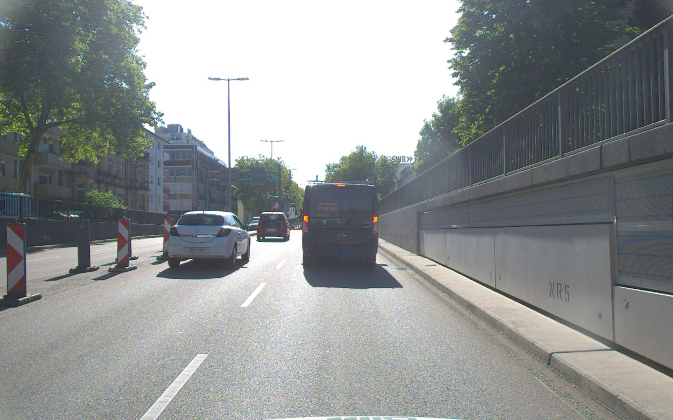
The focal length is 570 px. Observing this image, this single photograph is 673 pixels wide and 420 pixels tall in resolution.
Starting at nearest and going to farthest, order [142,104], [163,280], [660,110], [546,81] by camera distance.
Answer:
[660,110]
[163,280]
[546,81]
[142,104]

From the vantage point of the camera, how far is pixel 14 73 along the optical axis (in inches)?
1114

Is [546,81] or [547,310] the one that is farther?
[546,81]

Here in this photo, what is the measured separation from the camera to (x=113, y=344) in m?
6.24

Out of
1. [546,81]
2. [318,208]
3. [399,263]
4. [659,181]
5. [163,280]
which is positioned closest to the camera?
[659,181]

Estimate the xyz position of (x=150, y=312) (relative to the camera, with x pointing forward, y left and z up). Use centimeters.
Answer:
(831, 281, -149)

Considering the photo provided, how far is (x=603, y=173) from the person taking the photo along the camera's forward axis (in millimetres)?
5868

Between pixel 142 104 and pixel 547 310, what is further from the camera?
pixel 142 104

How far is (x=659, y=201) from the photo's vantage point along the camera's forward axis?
503cm

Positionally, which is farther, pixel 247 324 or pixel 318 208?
pixel 318 208

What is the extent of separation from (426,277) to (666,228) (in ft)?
27.2

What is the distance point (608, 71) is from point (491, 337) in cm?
324

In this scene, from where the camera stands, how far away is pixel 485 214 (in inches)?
413

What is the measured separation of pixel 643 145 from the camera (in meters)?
5.07

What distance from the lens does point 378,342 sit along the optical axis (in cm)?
664

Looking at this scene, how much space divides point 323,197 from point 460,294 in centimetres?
565

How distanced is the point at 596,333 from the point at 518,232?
2.49 metres

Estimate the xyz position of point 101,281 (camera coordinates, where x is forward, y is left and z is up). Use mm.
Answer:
(11768, 4991, -1482)

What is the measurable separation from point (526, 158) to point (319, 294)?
4.24 metres

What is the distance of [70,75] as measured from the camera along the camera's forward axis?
34.5m

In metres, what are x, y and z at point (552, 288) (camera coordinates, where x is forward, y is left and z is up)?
(7.32, -2.73, -1.01)

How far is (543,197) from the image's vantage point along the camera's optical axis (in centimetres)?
770

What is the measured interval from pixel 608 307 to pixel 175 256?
10171mm
